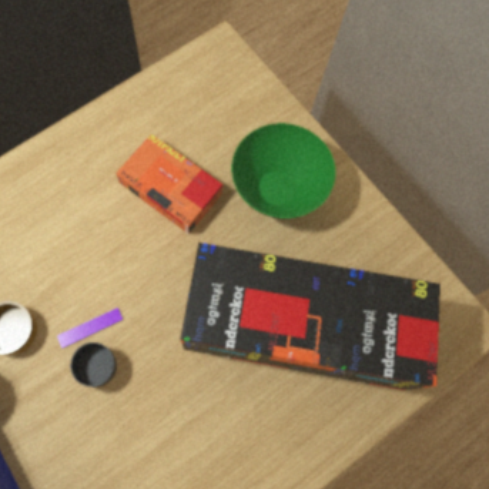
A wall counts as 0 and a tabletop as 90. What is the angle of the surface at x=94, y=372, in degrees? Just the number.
90
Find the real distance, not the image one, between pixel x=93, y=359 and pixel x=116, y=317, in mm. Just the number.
55
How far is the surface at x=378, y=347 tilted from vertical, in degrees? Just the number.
90
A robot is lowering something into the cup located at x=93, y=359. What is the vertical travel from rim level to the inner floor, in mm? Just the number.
29
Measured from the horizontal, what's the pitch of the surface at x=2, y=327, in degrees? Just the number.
0
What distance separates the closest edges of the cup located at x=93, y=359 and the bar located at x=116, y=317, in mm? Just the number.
15
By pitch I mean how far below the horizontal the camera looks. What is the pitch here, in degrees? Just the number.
73
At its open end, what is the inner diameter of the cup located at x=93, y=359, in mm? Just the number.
46
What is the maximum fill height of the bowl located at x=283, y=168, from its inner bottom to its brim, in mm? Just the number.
58
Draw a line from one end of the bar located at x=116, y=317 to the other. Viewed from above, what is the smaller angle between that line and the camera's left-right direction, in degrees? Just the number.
27
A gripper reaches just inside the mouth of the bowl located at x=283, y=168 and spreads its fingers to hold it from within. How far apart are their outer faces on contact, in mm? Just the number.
120
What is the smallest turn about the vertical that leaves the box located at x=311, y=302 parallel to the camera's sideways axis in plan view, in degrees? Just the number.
9
